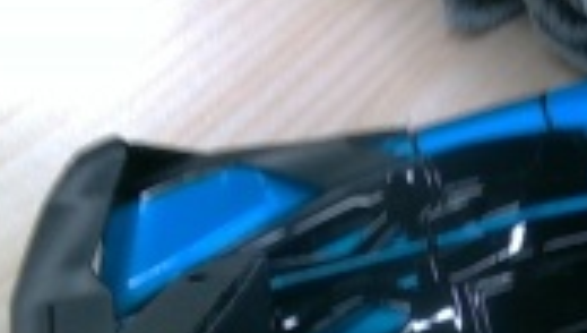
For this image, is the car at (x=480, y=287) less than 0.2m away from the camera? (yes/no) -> Yes.
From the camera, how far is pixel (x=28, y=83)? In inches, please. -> It's 7.4in away.
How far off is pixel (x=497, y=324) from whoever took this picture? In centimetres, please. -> I'd say 10.0cm.
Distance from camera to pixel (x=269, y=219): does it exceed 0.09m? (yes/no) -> Yes.
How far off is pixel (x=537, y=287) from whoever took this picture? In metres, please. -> 0.100m.
